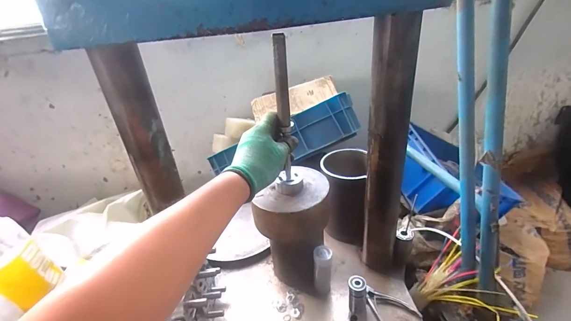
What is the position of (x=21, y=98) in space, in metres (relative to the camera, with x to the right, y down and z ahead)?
(-0.860, -0.202, 0.971)

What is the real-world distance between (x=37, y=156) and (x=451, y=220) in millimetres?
1352

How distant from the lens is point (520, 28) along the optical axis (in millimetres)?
1000

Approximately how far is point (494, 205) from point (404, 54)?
12.18 inches

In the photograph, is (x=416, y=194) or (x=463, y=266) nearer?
(x=463, y=266)

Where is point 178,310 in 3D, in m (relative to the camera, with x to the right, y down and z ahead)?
(-0.154, 0.216, 0.430)

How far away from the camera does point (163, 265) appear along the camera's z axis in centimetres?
29.3

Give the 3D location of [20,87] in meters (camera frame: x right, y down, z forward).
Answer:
(-0.844, -0.233, 0.950)

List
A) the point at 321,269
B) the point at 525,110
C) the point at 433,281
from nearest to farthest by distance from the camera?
the point at 321,269
the point at 433,281
the point at 525,110

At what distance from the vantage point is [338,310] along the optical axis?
56.3 cm

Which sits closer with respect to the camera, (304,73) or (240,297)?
(240,297)

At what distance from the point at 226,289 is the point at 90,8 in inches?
20.97

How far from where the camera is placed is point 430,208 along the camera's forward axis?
82.5 centimetres

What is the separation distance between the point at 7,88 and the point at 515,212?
1780 millimetres

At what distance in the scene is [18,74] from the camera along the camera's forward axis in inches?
36.67

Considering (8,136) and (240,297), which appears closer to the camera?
(240,297)

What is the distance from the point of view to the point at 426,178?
820 millimetres

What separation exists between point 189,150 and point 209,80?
27.0cm

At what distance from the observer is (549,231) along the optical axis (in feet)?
3.472

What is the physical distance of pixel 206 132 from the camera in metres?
1.100

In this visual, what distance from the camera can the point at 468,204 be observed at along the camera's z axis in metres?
0.584

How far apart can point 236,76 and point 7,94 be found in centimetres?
72.4

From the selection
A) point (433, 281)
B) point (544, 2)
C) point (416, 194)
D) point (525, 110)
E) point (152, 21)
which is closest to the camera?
point (152, 21)
